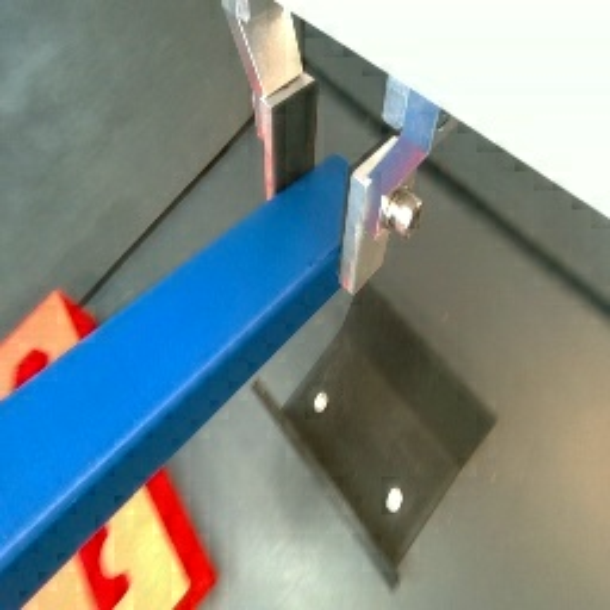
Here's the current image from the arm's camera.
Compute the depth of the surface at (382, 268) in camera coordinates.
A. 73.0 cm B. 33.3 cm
B
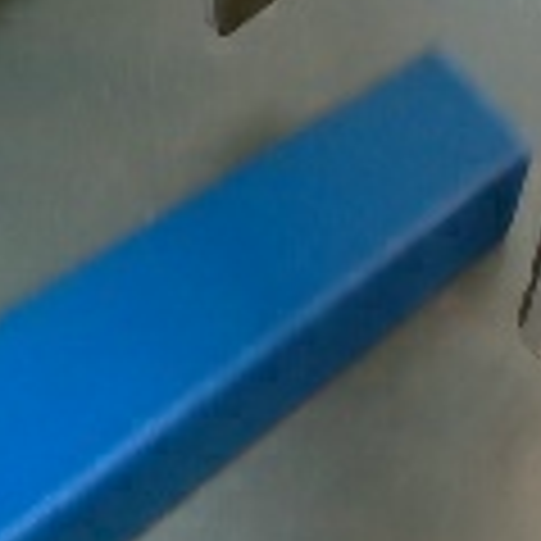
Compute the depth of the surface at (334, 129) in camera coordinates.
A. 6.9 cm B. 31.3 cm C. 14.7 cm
C
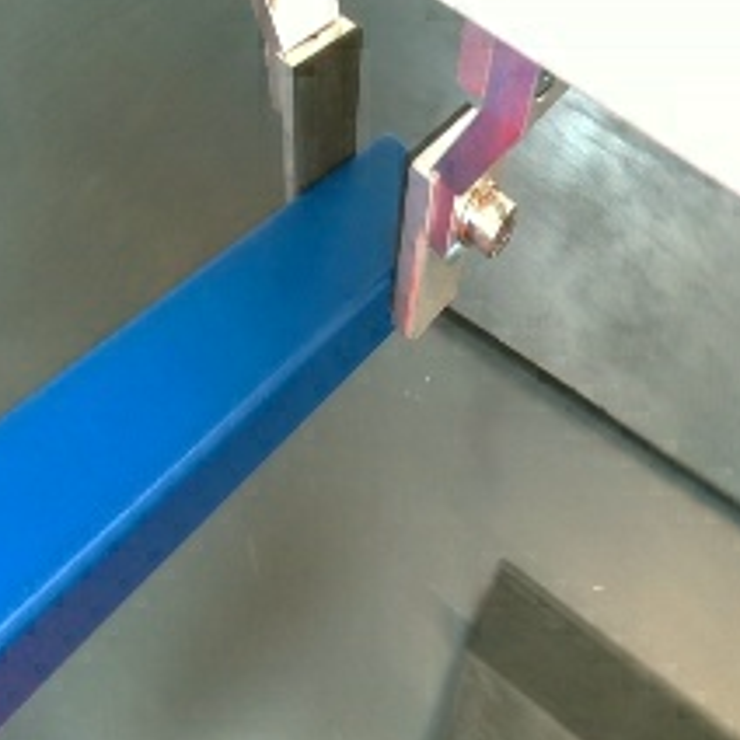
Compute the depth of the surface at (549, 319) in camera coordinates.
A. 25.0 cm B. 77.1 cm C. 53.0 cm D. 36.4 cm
D
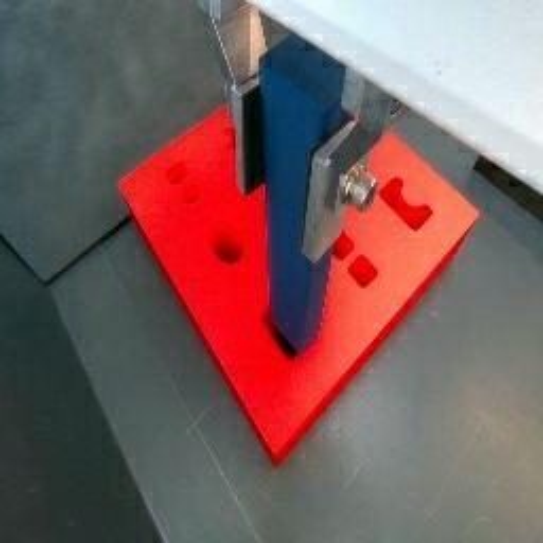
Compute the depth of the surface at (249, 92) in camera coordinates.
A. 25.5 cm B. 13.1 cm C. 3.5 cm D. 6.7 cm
B
